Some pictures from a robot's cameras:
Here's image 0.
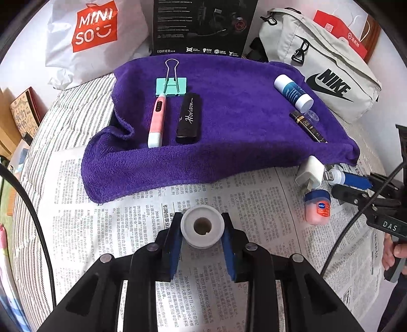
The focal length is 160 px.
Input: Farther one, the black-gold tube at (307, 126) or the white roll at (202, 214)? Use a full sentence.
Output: Ranking the black-gold tube at (307, 126) and the white roll at (202, 214) by depth, the farther comes out as the black-gold tube.
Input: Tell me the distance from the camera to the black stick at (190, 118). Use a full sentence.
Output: The black stick at (190, 118) appears at a camera distance of 15.7 centimeters.
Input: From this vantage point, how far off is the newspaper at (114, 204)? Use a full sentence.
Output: Seen from the camera, the newspaper at (114, 204) lies at a depth of 12.4 centimeters.
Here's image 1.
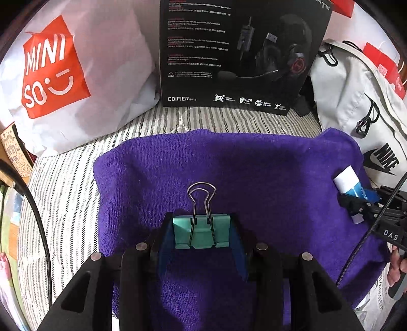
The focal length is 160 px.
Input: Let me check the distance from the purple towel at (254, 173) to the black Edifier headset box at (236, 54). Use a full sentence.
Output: The Euclidean distance from the purple towel at (254, 173) to the black Edifier headset box at (236, 54) measures 14.4 centimeters.
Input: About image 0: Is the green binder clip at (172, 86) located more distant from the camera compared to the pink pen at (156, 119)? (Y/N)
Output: Y
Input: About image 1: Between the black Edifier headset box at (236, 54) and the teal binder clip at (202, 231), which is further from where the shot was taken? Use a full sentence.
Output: Comparing the teal binder clip at (202, 231) with the black Edifier headset box at (236, 54), the object at greater depth is the black Edifier headset box.
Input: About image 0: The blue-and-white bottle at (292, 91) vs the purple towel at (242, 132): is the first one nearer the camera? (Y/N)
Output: N
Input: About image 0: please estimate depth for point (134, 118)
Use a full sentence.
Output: The estimated depth of point (134, 118) from the camera is 15.4 centimeters.
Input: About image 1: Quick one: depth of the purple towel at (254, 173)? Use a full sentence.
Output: The range from the camera to the purple towel at (254, 173) is 15.2 centimeters.
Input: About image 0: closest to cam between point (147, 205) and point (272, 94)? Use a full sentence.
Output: Weighing point (147, 205) against point (272, 94) for camera distance, the nearer is point (147, 205).
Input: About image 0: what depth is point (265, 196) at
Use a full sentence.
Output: The range from the camera to point (265, 196) is 14.5 centimeters.
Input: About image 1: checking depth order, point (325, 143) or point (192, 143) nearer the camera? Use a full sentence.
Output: Weighing point (325, 143) against point (192, 143) for camera distance, the nearer is point (192, 143).
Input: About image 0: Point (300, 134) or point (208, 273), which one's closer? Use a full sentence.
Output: Looking at point (208, 273) and point (300, 134), the camera sits closer to point (208, 273).
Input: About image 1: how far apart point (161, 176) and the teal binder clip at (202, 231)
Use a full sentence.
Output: Between point (161, 176) and the teal binder clip at (202, 231), the distance is 5.7 centimeters.
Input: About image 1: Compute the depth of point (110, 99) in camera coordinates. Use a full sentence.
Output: Looking through the camera, point (110, 99) is about 12.6 centimeters away.
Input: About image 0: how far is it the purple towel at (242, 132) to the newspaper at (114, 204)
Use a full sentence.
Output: The newspaper at (114, 204) lies at a distance from the purple towel at (242, 132) of about 15.4 centimeters.
